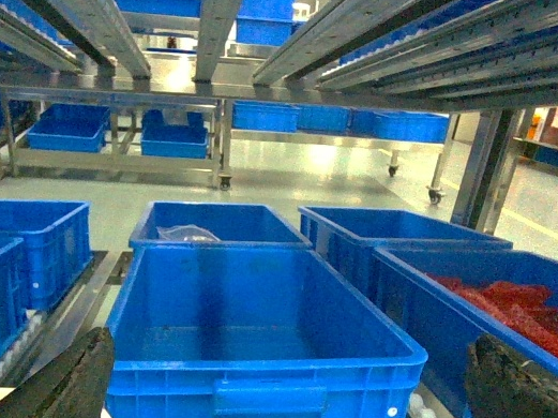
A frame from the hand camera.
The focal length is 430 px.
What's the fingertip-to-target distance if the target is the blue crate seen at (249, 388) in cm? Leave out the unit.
29.6

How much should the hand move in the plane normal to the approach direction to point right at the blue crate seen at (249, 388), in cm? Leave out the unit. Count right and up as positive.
-0.2, -22.1

